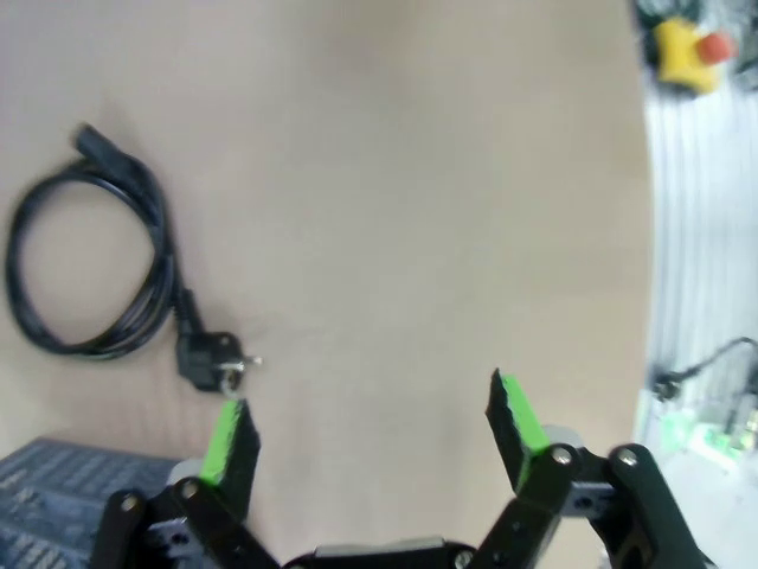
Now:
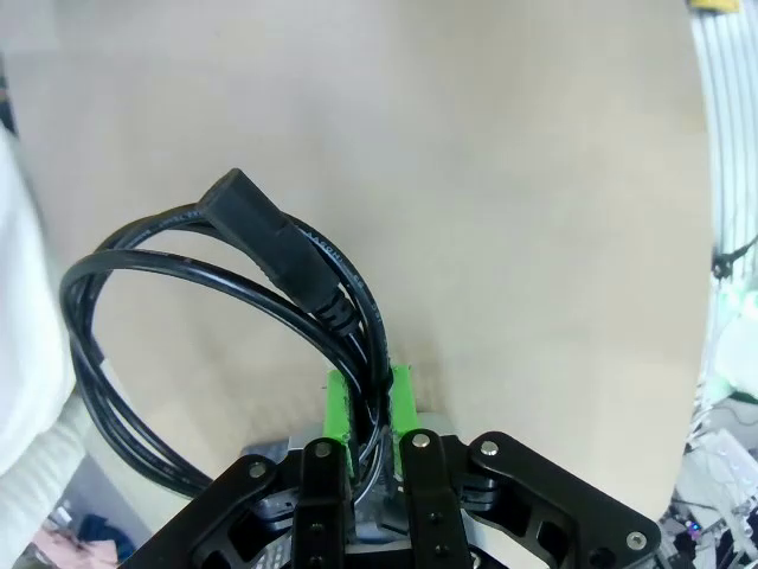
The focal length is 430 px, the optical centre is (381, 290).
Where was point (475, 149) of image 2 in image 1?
[332, 139]
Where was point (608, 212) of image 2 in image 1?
[499, 253]
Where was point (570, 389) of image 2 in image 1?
[423, 487]
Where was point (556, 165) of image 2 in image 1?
[433, 177]
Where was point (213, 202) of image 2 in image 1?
on the gripper
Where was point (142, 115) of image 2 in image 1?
[46, 54]
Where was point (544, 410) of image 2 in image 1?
[384, 508]
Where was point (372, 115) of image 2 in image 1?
[229, 83]
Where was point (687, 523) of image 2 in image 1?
out of view
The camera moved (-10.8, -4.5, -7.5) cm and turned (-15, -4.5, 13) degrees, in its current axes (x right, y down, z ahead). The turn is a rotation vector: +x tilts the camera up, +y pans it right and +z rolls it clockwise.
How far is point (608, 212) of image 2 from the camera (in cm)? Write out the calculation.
Match in image 1: (499, 253)
Lens distortion: too large to triangulate
Depth ≈ 32.0 cm
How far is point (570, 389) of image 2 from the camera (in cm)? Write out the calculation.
Match in image 1: (423, 487)
Lens distortion: too large to triangulate
Depth ≈ 38.6 cm
